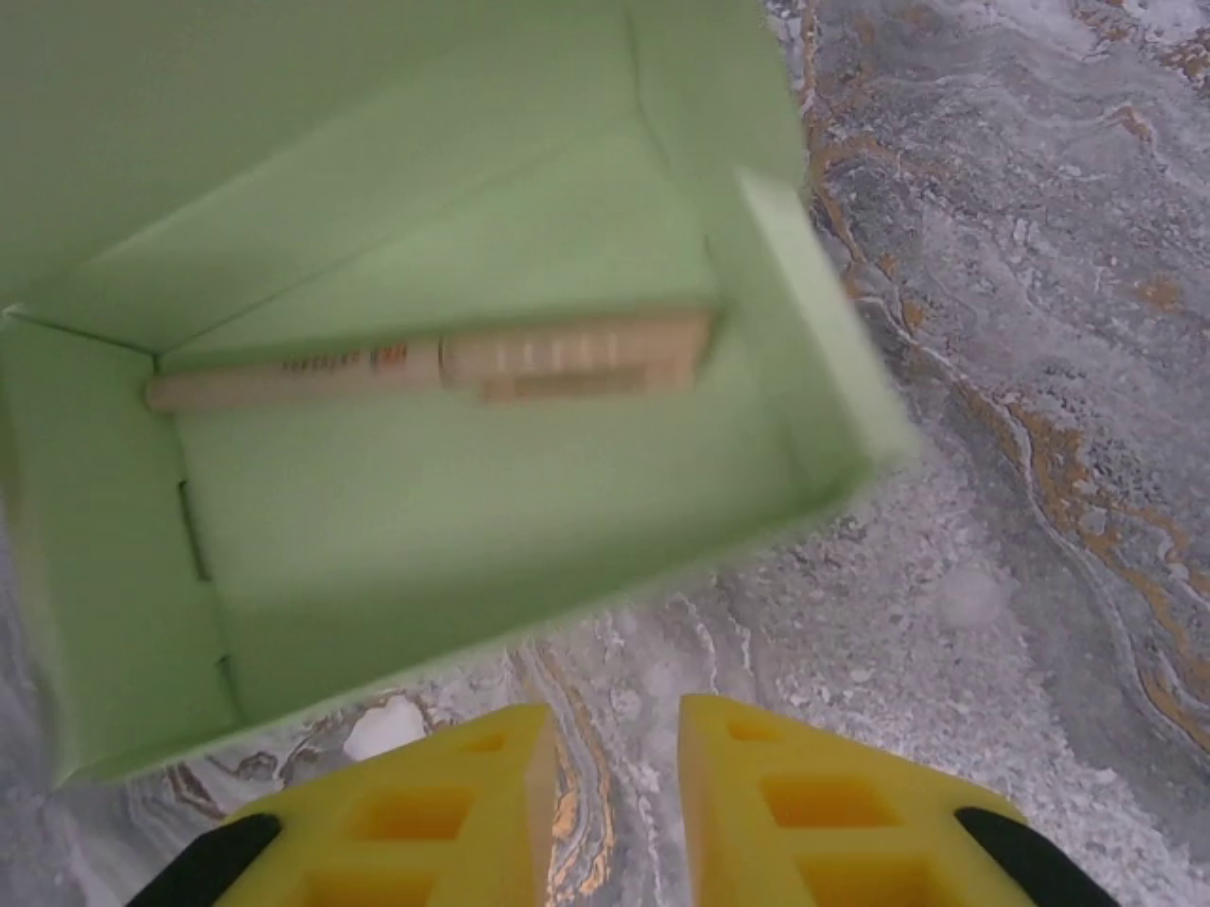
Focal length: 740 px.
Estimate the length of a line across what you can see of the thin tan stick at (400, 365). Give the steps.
Physical size ≈ 13.7 cm
Endpoints: (150, 382), (711, 345)
Size in the image = √((711 − 150)² + (382 − 345)²) = 562 px
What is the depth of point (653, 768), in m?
0.154
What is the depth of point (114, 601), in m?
0.153
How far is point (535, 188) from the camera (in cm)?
18.0
